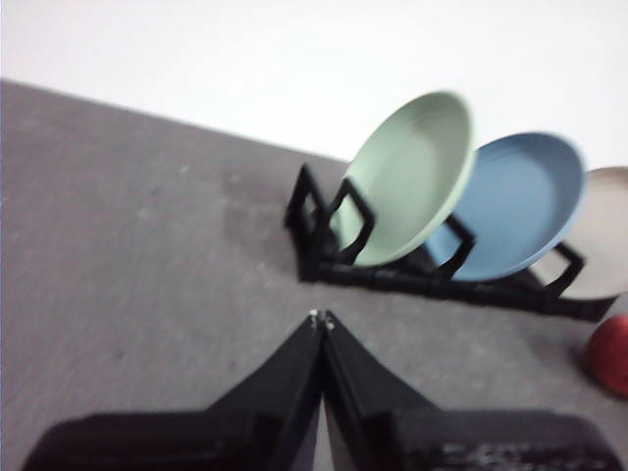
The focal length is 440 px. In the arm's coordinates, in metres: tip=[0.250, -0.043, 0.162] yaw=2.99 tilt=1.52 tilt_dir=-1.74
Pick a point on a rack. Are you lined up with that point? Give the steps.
Rack: at (412, 270)
Spot straight below the gripper: below the image
Error right in the image ≈ 0.141 m
Error up in the image ≈ 0.321 m
Image right, in the arm's axes = (cos(yaw), sin(yaw)) = (cos(2.99), sin(2.99)) = (-0.989, 0.151)
Image up, in the arm's axes = (-sin(yaw), cos(yaw)) = (-0.151, -0.989)
Move = error right × image right + error up × image up = 0.141 × (-0.989, 0.151) + 0.321 × (-0.151, -0.989) = (-0.188, -0.296) m
Target = tip + move = (0.250, -0.043) + (-0.188, -0.296) = (0.062, -0.339) m
Length of the move = √((-0.188)² + (-0.296)²) = 0.351 m
Lined up (within 0.02 m)? 0.351 ≥ 0.02, so no
